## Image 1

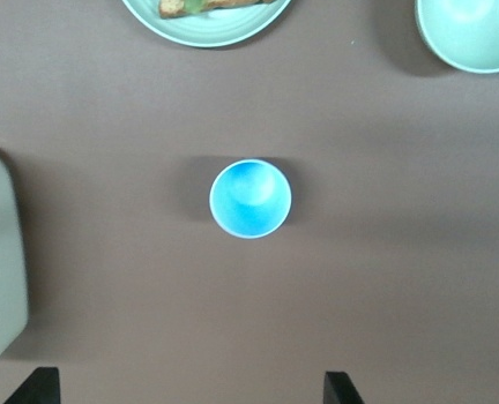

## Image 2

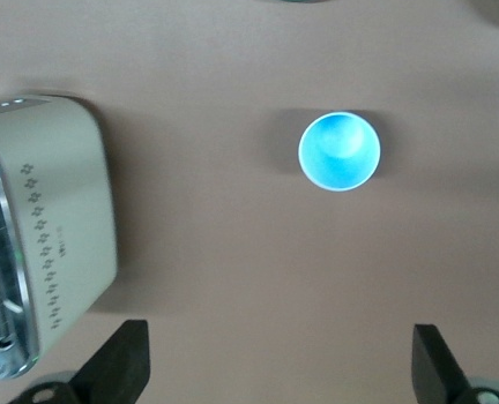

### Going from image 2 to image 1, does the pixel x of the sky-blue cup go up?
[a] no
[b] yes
[a]

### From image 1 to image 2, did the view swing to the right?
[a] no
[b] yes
[a]

